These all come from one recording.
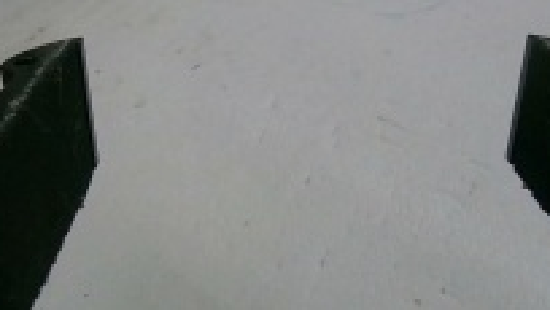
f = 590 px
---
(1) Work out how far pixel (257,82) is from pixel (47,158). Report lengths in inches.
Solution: Just about 6.5 inches.
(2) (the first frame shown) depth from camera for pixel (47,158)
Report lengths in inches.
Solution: Roughly 3.5 inches.
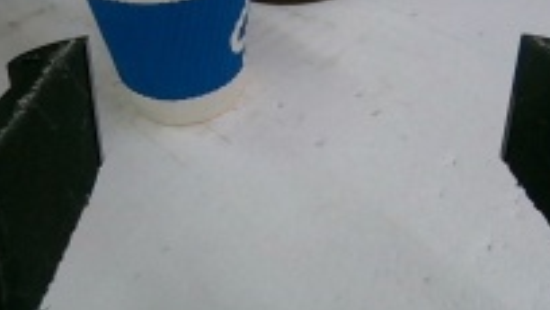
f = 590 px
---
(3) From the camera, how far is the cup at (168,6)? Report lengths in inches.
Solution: 8.7 inches from the camera.
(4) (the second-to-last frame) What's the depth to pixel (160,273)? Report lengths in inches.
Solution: It's roughly 7.5 inches from the lens.
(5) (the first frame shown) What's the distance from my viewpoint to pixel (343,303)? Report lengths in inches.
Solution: Pixel (343,303) sits about 7.2 inches away.
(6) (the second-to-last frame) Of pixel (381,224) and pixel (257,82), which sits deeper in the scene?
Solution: Pixel (257,82) is further.
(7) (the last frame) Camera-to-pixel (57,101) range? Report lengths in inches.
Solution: Close to 3.6 inches.
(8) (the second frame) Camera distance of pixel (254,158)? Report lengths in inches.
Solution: Roughly 9.9 inches from the viewpoint.
